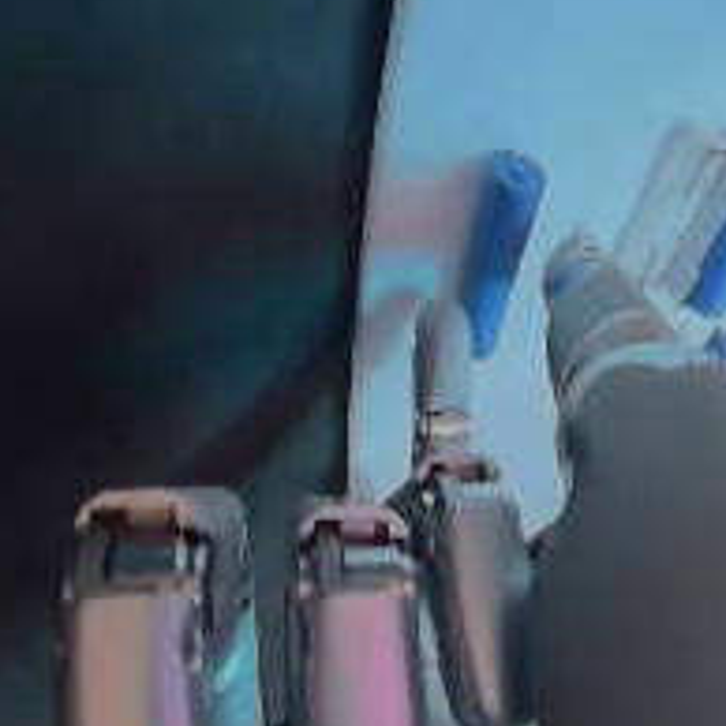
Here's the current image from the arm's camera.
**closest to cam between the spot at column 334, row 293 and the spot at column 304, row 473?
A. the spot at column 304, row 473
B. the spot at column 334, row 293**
B

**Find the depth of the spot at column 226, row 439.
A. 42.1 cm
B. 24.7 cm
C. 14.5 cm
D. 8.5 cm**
C

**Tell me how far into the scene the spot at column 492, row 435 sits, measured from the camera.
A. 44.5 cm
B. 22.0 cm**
B

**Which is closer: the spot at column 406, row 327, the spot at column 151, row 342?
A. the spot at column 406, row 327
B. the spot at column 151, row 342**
B

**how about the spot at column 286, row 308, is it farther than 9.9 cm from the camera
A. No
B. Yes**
B

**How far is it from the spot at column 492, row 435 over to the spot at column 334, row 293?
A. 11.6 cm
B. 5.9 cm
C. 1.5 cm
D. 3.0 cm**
A

